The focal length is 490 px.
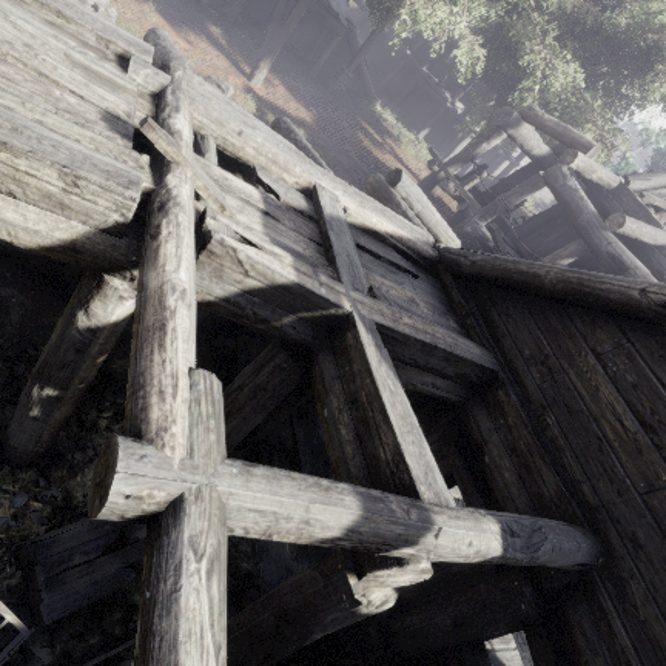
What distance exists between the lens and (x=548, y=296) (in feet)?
20.3

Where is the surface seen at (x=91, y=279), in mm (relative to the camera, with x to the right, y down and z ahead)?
(-2105, -459, 4190)

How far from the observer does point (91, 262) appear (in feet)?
12.8

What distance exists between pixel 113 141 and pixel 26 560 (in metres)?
4.50

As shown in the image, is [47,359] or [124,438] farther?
[47,359]

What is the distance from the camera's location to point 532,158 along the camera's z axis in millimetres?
15615

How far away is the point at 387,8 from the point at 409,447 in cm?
1540

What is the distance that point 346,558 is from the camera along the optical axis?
154 inches

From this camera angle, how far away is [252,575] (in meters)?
7.27

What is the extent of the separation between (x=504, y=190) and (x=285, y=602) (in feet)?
50.8

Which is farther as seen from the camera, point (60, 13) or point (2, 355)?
point (2, 355)

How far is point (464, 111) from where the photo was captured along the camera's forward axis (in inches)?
1141

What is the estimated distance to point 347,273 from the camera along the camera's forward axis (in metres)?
5.31

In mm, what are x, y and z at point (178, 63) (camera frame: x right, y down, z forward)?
(-1747, -3004, 5527)

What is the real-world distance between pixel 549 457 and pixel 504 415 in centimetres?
71

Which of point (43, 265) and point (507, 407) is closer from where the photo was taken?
point (507, 407)

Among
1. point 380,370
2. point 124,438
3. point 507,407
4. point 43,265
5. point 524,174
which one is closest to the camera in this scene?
point 124,438

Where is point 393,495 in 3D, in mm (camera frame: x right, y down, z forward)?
(410, 1120, 3382)

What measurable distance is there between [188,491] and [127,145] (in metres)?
3.13

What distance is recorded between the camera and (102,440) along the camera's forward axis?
268 inches

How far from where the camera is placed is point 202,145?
5326 millimetres

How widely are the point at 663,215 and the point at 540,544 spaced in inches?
514

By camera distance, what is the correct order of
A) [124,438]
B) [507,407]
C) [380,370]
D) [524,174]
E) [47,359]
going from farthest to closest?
[524,174] → [507,407] → [47,359] → [380,370] → [124,438]
